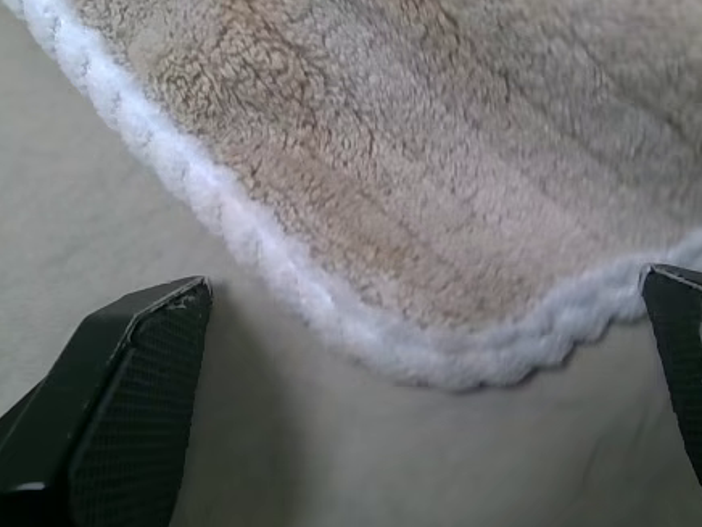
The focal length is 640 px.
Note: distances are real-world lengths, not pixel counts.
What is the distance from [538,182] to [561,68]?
0.056 ft

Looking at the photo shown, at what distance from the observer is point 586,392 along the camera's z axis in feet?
0.318

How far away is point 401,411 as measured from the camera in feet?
0.315

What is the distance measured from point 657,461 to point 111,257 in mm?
91

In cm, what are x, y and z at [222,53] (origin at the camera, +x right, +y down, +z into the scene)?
(-2.0, -3.3, 10.1)

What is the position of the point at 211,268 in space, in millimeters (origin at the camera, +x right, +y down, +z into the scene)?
(-22, 1, 101)

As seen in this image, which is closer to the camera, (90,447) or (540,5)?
(90,447)

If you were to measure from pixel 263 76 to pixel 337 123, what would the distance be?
0.045ft

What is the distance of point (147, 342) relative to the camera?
77 millimetres

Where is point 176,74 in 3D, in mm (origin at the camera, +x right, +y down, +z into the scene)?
(-28, -30, 103)

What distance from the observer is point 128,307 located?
3.22 inches

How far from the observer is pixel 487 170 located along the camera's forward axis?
9.8cm

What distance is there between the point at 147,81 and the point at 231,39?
1.6 centimetres

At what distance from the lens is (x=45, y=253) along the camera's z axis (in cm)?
10.3

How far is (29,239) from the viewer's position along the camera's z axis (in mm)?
104

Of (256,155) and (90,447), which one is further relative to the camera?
(256,155)

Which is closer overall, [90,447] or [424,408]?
[90,447]

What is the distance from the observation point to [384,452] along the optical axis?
9.5cm

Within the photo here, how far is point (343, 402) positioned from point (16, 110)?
75 millimetres

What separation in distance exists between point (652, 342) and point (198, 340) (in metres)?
0.069

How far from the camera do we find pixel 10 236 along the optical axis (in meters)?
0.104
